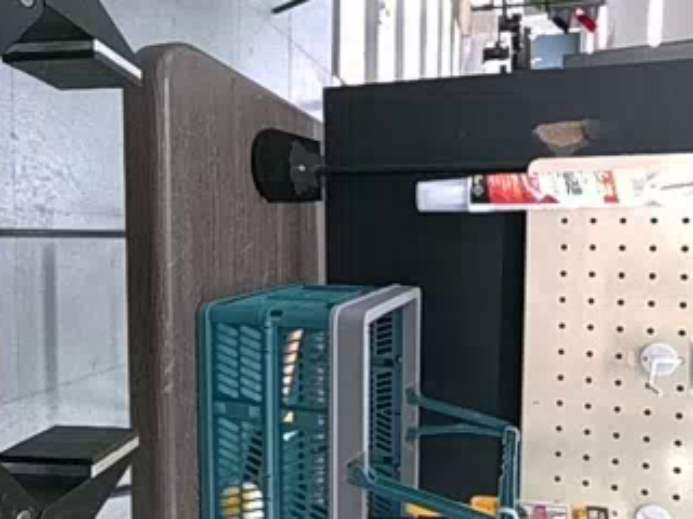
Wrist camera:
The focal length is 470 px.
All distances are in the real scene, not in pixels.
What's the distance between the spot at pixel column 655, row 483 and the spot at pixel column 22, row 275? Reply in plain English.
=> The real-world distance between the spot at pixel column 655, row 483 and the spot at pixel column 22, row 275 is approximately 1.11 meters.
Between the spot at pixel column 120, row 396 and the spot at pixel column 174, row 74, which is nearer the lens? Reply in plain English.
=> In the comparison between the spot at pixel column 174, row 74 and the spot at pixel column 120, row 396, the closer to the camera is the spot at pixel column 174, row 74.
Estimate the distance that separates the tube at column 546, row 191 and the spot at pixel column 174, row 74. Reply in plain English.
=> Measured point to point, the tube at column 546, row 191 and the spot at pixel column 174, row 74 are 0.34 meters apart.
What's the depth of the spot at pixel column 22, row 275 in this frame? Reply in plain English.
=> Judging by eye, the spot at pixel column 22, row 275 is 0.97 meters from the camera.
depth from camera for the tube at column 546, row 191
Reply in plain English.
=> The depth of the tube at column 546, row 191 is 0.43 meters.
depth check: the spot at pixel column 37, row 238 vs the spot at pixel column 535, row 476, which is farther
Reply in plain English.
=> Seen from the camera, of the spot at pixel column 37, row 238 and the spot at pixel column 535, row 476 the further one is the spot at pixel column 37, row 238.
